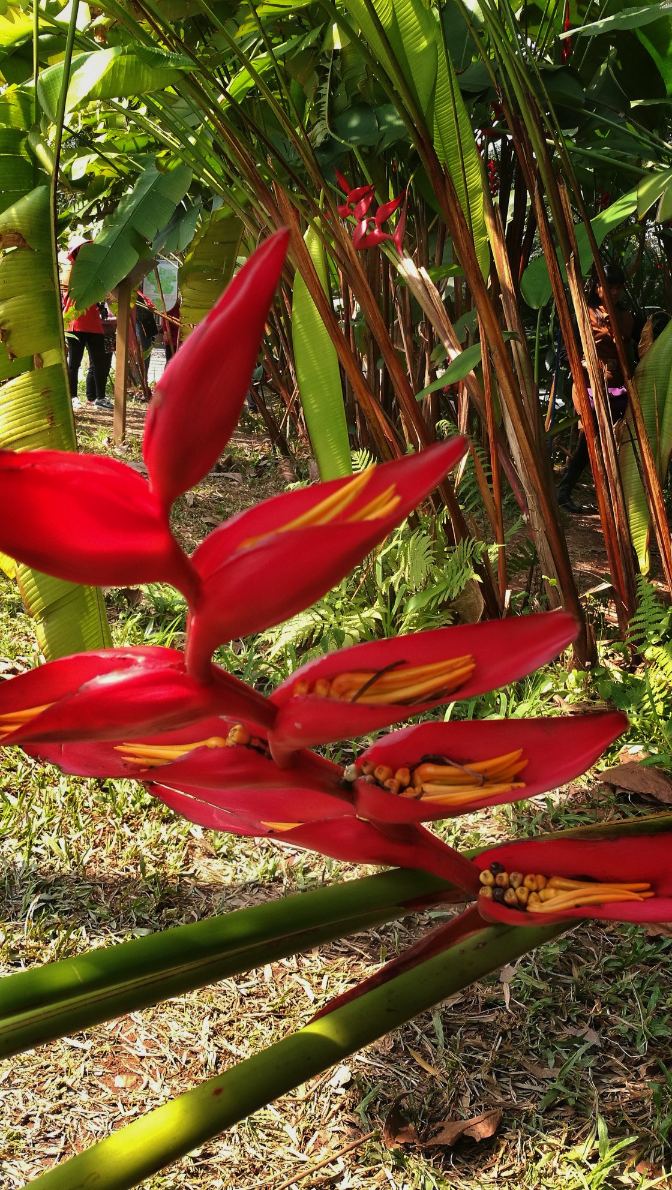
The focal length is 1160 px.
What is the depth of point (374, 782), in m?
0.44
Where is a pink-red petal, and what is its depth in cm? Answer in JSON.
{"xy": [422, 648], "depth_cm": 40.6}
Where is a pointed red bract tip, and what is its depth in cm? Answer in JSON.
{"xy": [209, 378], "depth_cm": 32.7}
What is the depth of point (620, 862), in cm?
49.2
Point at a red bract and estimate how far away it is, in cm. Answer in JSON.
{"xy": [331, 835], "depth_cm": 46.3}
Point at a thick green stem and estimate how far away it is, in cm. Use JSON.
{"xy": [289, 1061], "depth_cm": 40.6}
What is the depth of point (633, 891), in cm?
49.1
